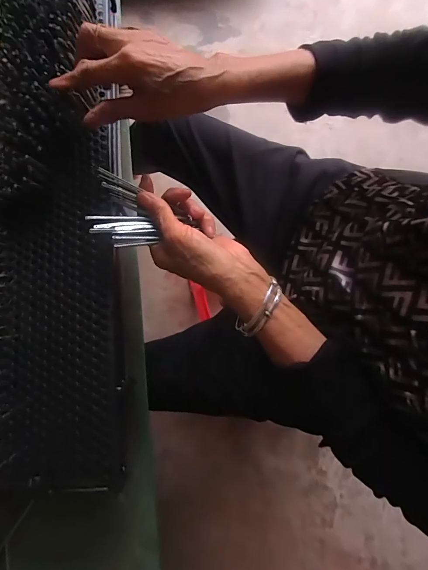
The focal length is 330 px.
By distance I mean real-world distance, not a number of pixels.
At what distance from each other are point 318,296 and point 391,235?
0.108 meters

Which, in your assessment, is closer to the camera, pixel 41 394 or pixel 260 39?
pixel 41 394

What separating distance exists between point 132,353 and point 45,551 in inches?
10.16

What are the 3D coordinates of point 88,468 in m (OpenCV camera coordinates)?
(-0.138, 0.197, 0.363)

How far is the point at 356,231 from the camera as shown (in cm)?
37.5

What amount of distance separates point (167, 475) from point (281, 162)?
0.887 meters

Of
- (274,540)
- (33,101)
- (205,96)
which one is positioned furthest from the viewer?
(274,540)

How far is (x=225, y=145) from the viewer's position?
0.518m

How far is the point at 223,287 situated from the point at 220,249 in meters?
0.036

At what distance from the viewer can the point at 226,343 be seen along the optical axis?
53.5 centimetres

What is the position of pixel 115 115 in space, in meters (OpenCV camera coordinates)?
(-0.094, -0.161, 0.291)

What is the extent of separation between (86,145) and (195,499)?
0.987 meters

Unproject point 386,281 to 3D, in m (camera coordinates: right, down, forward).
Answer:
(0.148, -0.006, 0.306)

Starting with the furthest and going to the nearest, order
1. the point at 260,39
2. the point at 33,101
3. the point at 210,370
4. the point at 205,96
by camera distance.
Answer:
the point at 260,39 > the point at 210,370 > the point at 33,101 > the point at 205,96

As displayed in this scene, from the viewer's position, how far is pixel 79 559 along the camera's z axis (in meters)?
0.425

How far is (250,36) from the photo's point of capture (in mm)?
1166

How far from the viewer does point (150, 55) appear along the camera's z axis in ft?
0.868

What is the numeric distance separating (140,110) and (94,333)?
9.11 inches

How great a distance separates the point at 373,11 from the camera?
1285 millimetres

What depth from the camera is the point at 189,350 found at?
0.528 metres

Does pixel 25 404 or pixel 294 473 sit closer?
pixel 25 404

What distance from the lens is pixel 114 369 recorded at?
34.9cm

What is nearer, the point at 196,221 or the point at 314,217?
the point at 196,221
